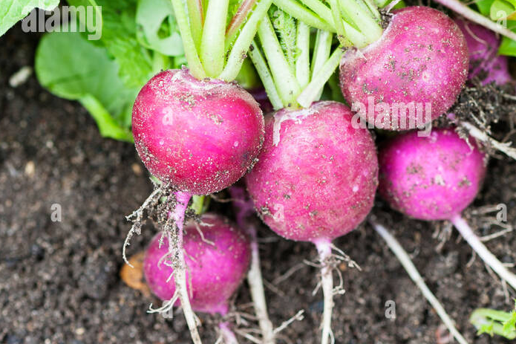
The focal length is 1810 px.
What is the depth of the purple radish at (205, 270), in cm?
41.0
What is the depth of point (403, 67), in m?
0.39
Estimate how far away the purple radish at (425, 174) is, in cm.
41.1
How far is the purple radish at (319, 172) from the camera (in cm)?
39.4
